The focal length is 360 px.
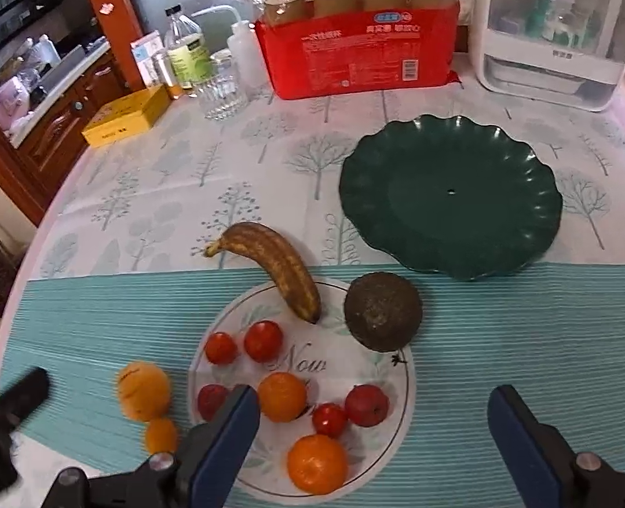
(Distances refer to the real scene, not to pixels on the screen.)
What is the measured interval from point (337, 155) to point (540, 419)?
372 mm

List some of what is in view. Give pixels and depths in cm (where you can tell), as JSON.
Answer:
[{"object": "white plate", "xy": [379, 439], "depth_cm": 24.5}, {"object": "dark avocado", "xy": [383, 312], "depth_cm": 25.1}, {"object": "browned banana", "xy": [280, 266], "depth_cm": 31.9}, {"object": "empty dark green plate", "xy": [451, 196], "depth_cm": 35.7}, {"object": "white lidded appliance", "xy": [552, 22], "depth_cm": 34.9}, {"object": "glass", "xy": [225, 92]}]

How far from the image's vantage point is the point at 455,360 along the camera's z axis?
267 mm

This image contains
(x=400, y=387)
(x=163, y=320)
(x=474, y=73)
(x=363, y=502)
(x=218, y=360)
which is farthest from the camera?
(x=474, y=73)

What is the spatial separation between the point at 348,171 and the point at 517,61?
12.63 inches

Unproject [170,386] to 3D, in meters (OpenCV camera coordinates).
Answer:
(-0.133, 0.114, 0.286)

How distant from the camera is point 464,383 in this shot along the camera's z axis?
25.4 cm

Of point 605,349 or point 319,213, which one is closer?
point 605,349

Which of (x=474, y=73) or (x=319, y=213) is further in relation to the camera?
(x=474, y=73)

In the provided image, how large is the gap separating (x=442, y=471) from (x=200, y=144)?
0.534m

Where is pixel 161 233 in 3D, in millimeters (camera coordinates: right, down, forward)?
(-195, -30, 428)

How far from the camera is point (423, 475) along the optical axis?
0.725 ft

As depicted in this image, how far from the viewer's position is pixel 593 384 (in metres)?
0.221

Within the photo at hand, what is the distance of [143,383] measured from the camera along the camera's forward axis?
26.3 cm

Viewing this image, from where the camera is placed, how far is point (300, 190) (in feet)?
1.364

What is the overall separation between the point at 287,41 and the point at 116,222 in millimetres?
350

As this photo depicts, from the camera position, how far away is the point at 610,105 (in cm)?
43.7

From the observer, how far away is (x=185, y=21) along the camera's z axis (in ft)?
1.749
